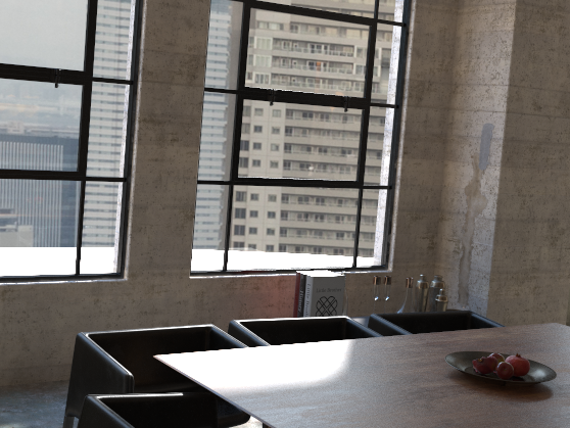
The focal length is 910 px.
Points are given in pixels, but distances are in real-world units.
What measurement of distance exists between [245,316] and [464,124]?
2.29 metres

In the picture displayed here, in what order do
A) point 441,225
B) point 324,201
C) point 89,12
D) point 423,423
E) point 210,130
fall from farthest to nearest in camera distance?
point 441,225, point 324,201, point 210,130, point 89,12, point 423,423

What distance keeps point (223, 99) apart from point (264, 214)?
2.89ft

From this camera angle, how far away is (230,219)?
6.26 m

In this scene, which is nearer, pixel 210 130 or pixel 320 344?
pixel 320 344

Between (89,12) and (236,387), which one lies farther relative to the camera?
(89,12)

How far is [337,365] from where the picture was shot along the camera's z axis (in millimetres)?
3727

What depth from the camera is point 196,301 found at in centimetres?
612

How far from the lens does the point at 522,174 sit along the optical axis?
6.93m

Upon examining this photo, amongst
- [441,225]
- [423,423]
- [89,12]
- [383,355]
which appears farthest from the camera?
[441,225]

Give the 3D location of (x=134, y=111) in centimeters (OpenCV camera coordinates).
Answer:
(-96, -65, 572)

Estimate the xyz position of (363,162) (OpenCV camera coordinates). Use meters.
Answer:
(0.59, -0.39, 6.87)

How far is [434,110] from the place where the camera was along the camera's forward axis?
713 cm

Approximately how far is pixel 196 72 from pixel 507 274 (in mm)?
2854

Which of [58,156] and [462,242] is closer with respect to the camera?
[58,156]

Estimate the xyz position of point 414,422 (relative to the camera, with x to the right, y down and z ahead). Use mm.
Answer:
(429, 695, 3103)

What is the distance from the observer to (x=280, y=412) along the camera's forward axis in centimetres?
307

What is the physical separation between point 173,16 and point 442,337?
271 centimetres

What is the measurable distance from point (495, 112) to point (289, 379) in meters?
3.95

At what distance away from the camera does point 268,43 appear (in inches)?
246

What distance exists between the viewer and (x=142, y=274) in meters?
5.86

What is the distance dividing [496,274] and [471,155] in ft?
3.00

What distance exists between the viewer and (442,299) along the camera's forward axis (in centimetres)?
668
